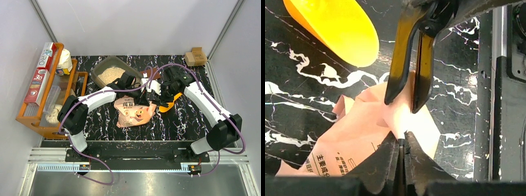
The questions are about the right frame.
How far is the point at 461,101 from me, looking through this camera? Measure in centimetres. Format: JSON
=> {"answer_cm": 34.0}
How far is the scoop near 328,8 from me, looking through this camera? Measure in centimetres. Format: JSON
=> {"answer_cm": 27.1}
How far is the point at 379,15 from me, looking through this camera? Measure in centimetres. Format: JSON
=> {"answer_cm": 31.6}
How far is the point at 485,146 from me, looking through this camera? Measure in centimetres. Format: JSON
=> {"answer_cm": 36.2}
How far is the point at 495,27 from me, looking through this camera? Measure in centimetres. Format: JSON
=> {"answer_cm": 41.3}
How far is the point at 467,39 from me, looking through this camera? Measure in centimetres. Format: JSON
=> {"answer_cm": 36.5}
